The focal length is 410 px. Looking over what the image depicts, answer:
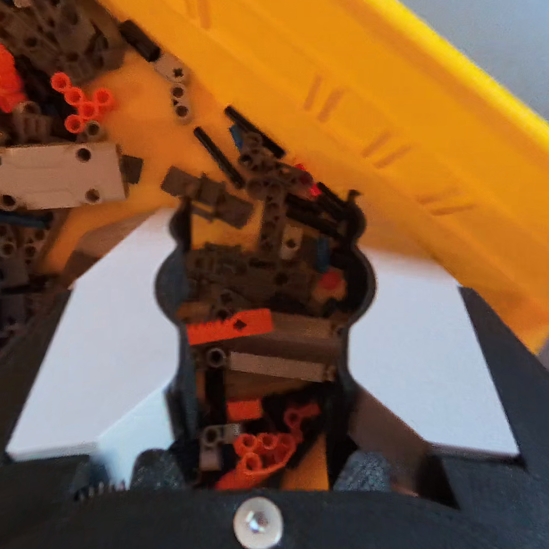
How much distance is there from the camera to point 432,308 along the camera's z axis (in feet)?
0.29

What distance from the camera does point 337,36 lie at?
0.287 feet

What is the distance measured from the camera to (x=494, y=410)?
70 millimetres

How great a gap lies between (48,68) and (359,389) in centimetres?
17.5

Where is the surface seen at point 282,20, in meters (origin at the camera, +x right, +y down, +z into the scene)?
(0.002, -0.062, 0.095)

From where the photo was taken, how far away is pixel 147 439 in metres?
0.07

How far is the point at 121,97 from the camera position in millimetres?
169

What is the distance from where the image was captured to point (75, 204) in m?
0.16

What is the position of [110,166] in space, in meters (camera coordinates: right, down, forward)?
(-0.062, -0.042, 0.153)

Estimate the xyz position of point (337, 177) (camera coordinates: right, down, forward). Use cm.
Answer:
(2.4, -3.9, 15.7)

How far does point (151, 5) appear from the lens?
13.4 cm

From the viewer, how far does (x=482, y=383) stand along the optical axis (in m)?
0.07

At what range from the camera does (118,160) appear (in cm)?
15.4
